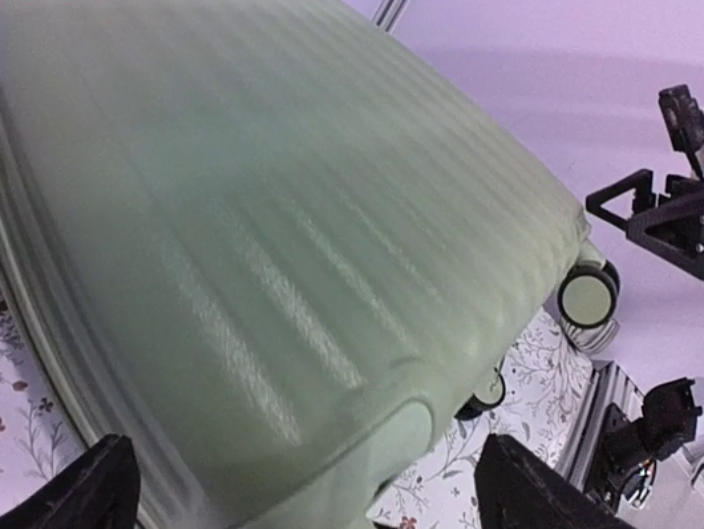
Prompt: In a camera frame with z pointing forward, is the z-offset from the wheel at (587, 294) to the luggage at (245, 254) negative or positive?
a) negative
b) positive
Response: a

Prompt: Pulling a string tight with the luggage at (245, 254) as the anchor and the wheel at (587, 294) as the far end, which way does it stretch in the image, right or left?
a) left
b) right
Response: b

Prompt: Which side of the wheel at (587, 294), left or right, should a spoon go if it must sit between the wheel at (587, 294) and the luggage at (245, 254) in the picture?
a) left
b) right
Response: a

